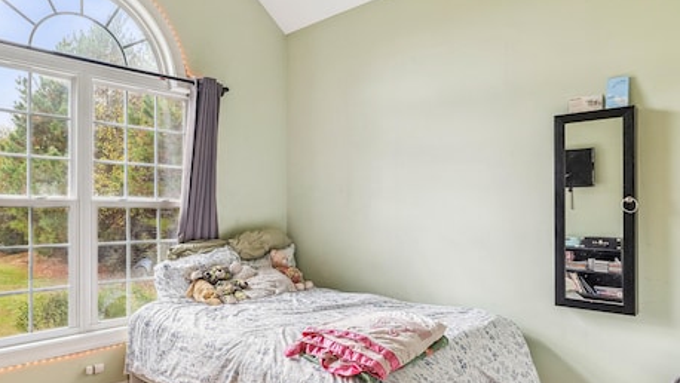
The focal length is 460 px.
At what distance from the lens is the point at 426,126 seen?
10.6ft

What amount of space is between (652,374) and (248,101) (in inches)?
124

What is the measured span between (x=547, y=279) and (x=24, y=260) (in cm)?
301

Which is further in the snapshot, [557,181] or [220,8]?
[220,8]

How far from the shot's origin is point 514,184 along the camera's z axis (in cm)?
284

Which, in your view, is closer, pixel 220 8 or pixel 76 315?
pixel 76 315

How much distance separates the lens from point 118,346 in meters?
2.84

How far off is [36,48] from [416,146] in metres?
2.42

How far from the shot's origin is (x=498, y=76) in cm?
293

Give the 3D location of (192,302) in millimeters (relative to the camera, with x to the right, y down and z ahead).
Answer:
(-949, 708, 2859)

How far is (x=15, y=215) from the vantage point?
2512 mm

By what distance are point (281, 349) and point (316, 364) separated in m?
0.23

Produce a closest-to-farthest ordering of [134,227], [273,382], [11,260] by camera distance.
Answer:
[273,382] → [11,260] → [134,227]

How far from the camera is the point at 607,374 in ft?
8.29

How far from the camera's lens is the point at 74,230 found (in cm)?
273

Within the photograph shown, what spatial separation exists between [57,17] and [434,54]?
7.85ft

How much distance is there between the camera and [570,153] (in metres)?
2.61

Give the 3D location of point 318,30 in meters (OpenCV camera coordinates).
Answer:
(-0.19, -1.32, 3.87)

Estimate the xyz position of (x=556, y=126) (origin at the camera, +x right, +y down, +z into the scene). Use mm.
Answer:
(1166, -347, 2656)

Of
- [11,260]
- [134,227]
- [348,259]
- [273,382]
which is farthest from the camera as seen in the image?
[348,259]

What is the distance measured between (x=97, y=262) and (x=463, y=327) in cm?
224

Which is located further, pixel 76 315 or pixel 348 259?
pixel 348 259

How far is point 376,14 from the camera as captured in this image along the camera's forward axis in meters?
3.51
